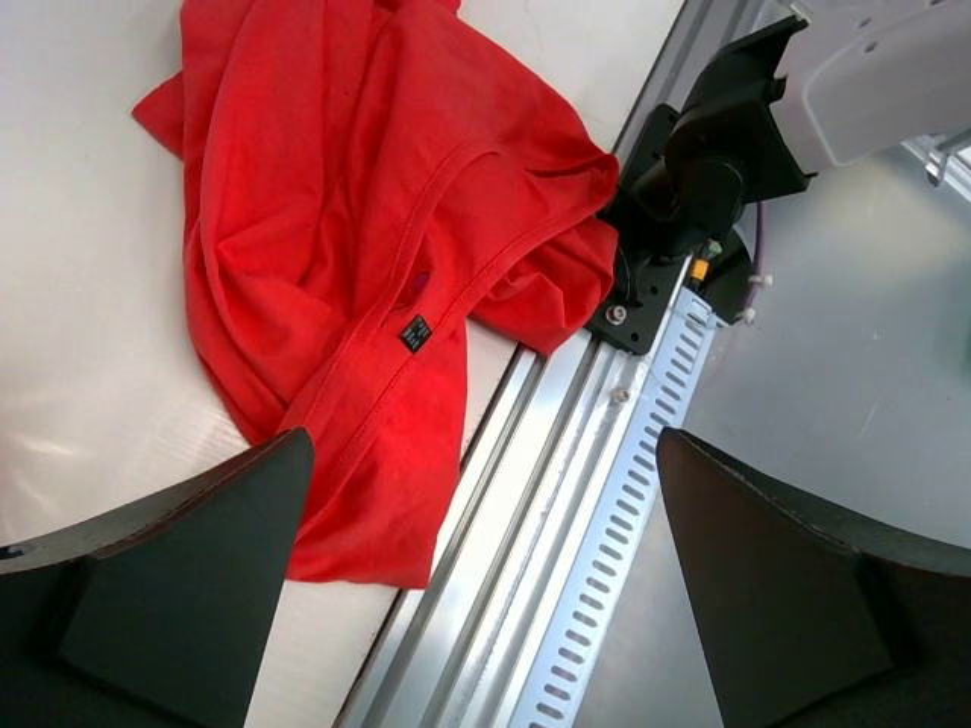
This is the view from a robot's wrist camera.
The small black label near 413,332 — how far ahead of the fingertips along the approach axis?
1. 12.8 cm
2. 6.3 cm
1.
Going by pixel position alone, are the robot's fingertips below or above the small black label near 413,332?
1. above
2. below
2.
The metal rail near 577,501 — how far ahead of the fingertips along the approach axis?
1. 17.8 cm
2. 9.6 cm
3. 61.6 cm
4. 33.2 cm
2.
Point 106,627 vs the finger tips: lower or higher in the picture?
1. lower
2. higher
1.
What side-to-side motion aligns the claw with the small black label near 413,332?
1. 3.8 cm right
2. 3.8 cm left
2.
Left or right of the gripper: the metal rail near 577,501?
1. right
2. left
1.
